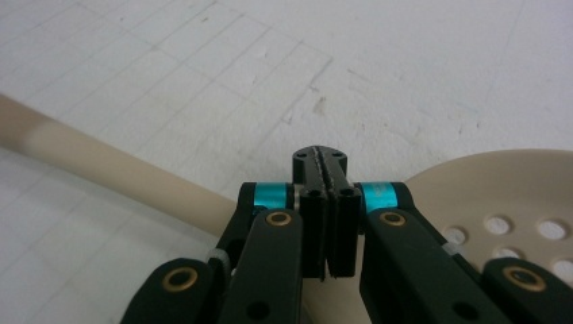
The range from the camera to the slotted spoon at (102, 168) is 11.5 centimeters.
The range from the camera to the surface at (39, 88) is 13.2 centimeters.
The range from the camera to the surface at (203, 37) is 15.4 centimeters.
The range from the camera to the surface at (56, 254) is 9.9 centimeters.
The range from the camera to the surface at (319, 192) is 7.6 centimeters.
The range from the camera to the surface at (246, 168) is 11.8 centimeters.
